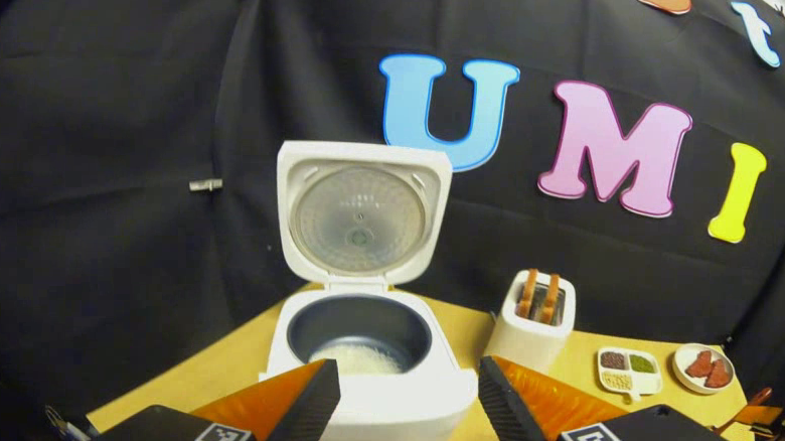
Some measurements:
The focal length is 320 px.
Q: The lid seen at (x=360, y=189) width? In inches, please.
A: 9.4 inches
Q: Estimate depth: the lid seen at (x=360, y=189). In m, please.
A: 0.441 meters
